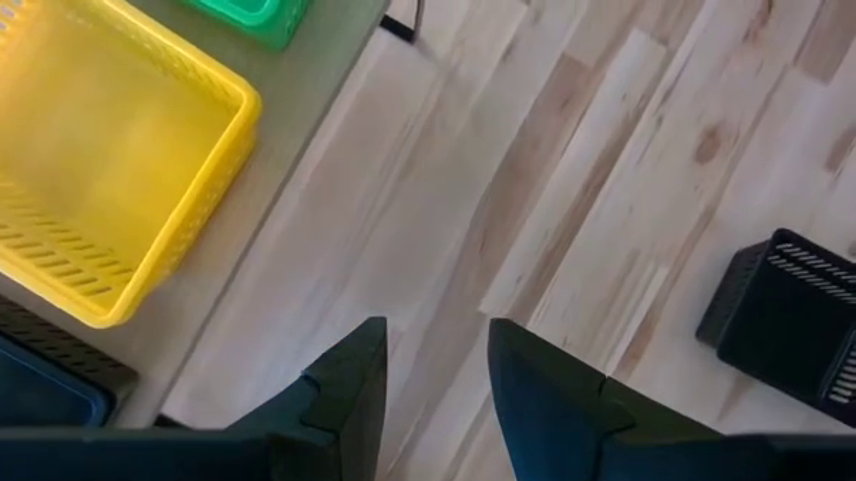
To be level with the yellow basket located at (103,118), the gripper must still advance 6.2 inches.
The side offset from the fingertips to the black basket located at (778,319) works out to 12.6 inches right.
Laterally, the yellow basket located at (103,118) lies away from the gripper tips by 6.7 inches left.
Along the tool axis, the black basket located at (778,319) sits beyond the tool tip by 10.5 inches.
